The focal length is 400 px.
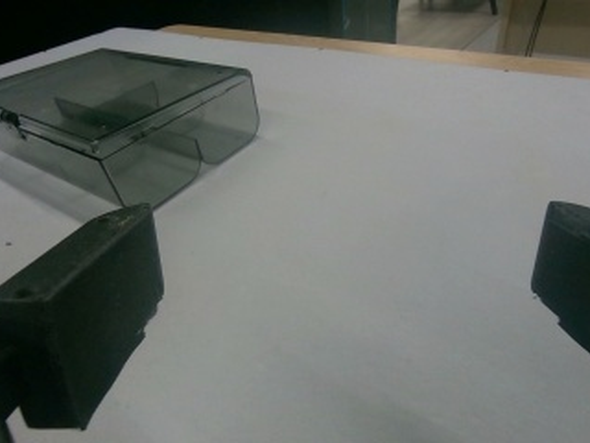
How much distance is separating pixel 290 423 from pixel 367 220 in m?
0.11

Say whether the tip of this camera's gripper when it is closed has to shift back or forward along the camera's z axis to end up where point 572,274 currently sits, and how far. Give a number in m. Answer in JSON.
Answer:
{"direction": "back", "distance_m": 0.034}

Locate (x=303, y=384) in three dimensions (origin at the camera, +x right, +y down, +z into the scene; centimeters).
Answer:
(0.3, 6.0, 14.8)

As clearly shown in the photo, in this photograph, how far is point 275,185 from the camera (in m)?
0.25

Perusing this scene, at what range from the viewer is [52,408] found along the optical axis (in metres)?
0.06

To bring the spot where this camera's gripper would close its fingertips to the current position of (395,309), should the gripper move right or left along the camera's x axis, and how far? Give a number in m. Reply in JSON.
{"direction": "right", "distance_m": 0.027}

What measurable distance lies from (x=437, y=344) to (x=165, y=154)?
0.603 feet

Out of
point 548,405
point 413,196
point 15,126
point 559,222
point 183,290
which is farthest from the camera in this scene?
point 15,126

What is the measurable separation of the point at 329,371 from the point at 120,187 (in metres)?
0.15

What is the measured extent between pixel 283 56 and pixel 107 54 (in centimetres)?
18.5

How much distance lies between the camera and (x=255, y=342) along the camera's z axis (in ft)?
0.54

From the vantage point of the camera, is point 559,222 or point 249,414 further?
point 249,414

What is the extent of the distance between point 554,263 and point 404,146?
0.655ft

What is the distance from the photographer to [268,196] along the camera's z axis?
0.25 meters

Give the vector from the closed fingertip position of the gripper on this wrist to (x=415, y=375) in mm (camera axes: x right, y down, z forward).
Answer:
(29, 50, 33)

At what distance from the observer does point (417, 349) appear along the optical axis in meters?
0.15

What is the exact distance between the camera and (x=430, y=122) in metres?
0.29

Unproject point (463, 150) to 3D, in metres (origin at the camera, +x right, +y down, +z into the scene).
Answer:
(0.112, -0.047, 0.258)

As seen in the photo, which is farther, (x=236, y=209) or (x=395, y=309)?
(x=236, y=209)

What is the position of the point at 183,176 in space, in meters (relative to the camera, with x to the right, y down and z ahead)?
(-0.071, -0.029, 0.261)

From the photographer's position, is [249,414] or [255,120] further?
[255,120]

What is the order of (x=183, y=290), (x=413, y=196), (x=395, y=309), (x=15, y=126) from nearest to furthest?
(x=395, y=309), (x=183, y=290), (x=413, y=196), (x=15, y=126)

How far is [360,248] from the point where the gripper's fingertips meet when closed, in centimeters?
9.0

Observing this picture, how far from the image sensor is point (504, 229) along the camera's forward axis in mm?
196

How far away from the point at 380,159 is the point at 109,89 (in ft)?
0.62

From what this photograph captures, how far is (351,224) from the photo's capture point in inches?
8.47

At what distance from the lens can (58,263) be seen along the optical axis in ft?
0.23
